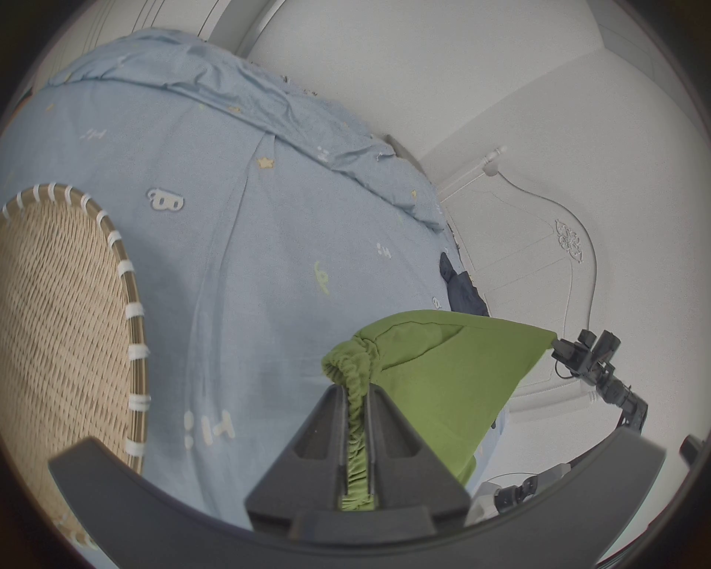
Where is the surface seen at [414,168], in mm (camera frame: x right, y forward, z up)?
(273, 776, 533)

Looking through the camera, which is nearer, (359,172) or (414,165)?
(359,172)

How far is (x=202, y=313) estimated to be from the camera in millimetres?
157

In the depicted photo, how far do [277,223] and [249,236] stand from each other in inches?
2.02

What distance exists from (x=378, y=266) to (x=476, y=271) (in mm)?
820

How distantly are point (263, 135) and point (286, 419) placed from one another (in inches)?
19.41

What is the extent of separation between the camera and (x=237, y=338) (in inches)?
6.82

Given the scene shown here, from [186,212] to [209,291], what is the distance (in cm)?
10.5

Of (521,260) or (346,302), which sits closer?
(346,302)

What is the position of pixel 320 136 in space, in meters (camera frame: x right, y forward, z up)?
(-0.083, 0.395, 0.364)

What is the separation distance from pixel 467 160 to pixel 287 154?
4.412 ft

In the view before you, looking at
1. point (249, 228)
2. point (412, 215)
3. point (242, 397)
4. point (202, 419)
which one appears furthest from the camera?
point (412, 215)

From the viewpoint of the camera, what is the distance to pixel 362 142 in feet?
1.655

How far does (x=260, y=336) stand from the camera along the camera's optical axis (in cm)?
19.0

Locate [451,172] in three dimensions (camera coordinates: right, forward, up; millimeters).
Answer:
(706, 1188, 816)

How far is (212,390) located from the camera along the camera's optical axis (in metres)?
0.137

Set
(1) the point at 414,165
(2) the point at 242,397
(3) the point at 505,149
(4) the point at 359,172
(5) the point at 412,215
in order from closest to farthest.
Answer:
1. (2) the point at 242,397
2. (4) the point at 359,172
3. (5) the point at 412,215
4. (3) the point at 505,149
5. (1) the point at 414,165

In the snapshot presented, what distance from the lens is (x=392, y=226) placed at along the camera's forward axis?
527mm

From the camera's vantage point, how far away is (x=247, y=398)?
0.508 ft

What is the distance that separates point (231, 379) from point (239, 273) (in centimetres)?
11.4

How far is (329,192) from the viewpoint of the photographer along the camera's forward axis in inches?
15.15

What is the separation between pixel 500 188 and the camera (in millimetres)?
867
